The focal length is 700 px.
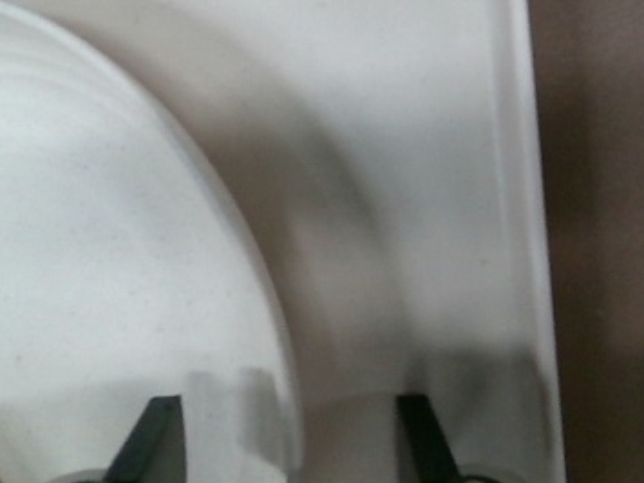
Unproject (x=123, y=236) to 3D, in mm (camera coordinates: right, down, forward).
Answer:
(-51, -2, 182)

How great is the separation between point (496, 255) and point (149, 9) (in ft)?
0.327

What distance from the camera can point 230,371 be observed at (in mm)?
176

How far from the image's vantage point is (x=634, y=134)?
0.129 metres

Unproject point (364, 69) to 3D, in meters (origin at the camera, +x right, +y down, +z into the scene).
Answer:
(0.009, -0.036, 0.145)

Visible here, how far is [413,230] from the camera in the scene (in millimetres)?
148

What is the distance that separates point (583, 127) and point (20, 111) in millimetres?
144

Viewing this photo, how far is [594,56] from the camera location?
129mm

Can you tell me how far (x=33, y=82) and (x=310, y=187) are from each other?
82 millimetres

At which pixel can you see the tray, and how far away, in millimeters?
[440, 64], 138 millimeters

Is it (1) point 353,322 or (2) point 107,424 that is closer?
(1) point 353,322

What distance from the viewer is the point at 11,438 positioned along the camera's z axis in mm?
217

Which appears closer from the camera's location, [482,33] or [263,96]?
[482,33]

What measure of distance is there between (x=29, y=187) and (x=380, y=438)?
11.4 centimetres

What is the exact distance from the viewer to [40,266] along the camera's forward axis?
0.197 metres

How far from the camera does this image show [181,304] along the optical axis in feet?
0.585

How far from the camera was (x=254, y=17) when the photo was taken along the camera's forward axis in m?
0.154

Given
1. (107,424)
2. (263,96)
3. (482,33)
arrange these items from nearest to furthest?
(482,33) → (263,96) → (107,424)
